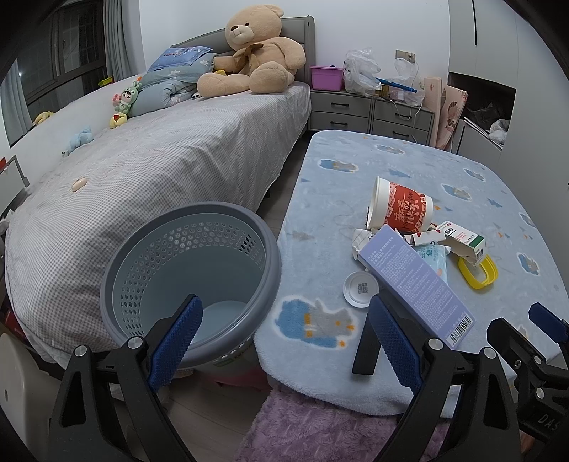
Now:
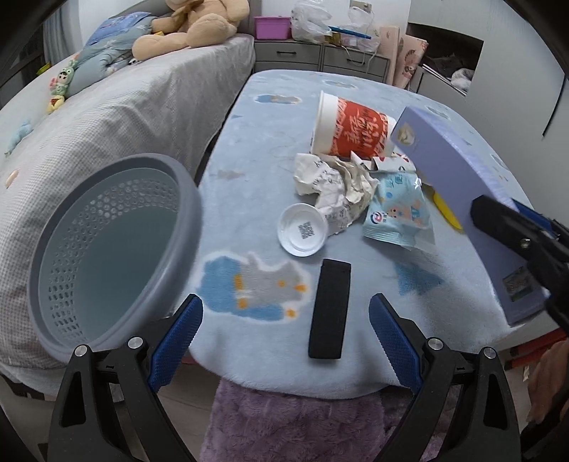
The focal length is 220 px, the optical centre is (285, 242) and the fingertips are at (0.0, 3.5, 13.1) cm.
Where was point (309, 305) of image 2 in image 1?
[356, 339]
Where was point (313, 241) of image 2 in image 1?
[367, 297]
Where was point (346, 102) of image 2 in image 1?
[396, 187]
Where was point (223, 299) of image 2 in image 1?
[295, 329]
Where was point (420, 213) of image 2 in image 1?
[442, 279]
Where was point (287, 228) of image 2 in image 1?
[349, 286]
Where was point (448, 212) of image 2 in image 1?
[468, 274]
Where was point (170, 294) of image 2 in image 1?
[256, 322]
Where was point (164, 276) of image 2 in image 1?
[253, 309]
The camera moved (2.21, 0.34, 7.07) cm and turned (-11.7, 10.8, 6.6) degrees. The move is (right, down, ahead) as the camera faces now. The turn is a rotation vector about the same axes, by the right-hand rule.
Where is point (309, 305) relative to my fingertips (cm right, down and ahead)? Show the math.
In image 1: (356, 339)
Lens distortion: too large to triangulate
Estimated depth ≈ 15.5 cm
Right of the camera ≈ 1.8 cm
Down from the camera ≈ 4.6 cm
Offset = (right, down, depth) − fingertips = (1.8, 4.6, 15.5) − (0.0, 3.5, 13.1) = (1.8, 1.1, 2.4) cm
Between the fingers? no
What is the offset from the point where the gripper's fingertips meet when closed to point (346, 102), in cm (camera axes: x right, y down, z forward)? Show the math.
In image 1: (396, 187)
Lens distortion: too large to triangulate
Estimated depth ≈ 17.2 cm
Right of the camera ≈ 5.8 cm
Down from the camera ≈ -13.4 cm
Offset = (right, down, depth) − fingertips = (5.8, -13.4, 17.2) − (0.0, 3.5, 13.1) = (5.8, -16.9, 4.1) cm
Between the fingers? no
